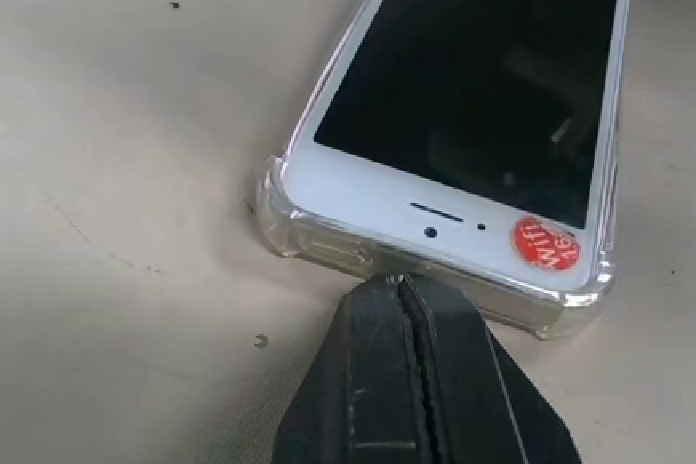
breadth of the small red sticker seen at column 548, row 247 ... 12 mm.
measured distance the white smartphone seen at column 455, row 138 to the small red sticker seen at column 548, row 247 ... 27 mm.
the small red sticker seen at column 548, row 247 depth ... 106 mm.
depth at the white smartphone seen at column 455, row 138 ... 116 mm.
